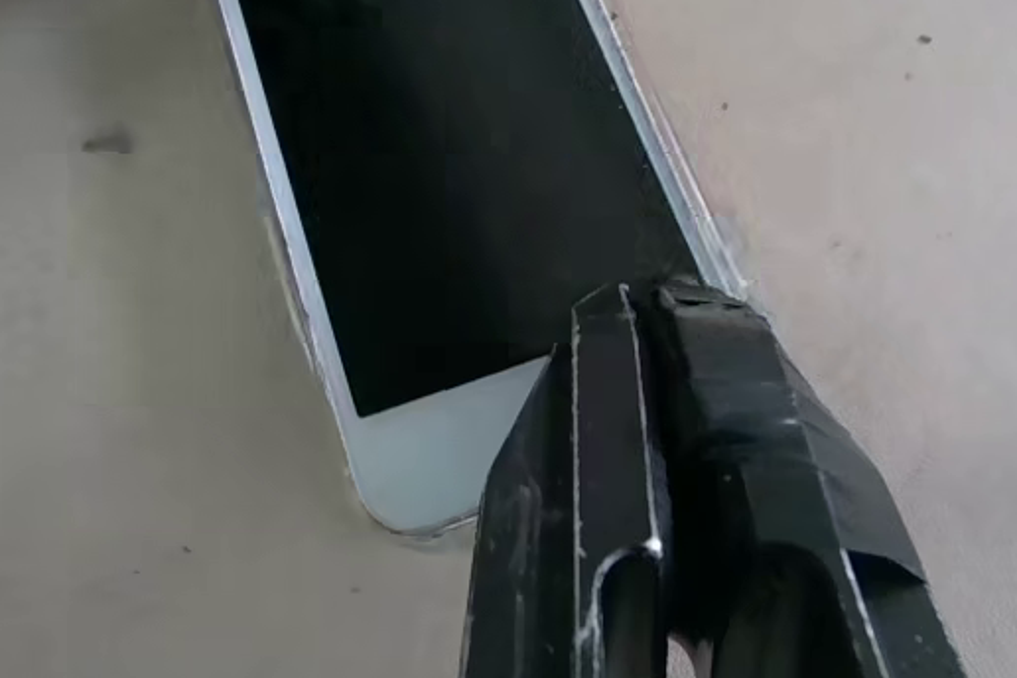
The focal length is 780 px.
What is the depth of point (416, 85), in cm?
11.4
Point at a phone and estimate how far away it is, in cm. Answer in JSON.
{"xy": [468, 158], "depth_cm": 11.0}
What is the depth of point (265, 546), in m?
0.10
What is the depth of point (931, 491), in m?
0.11
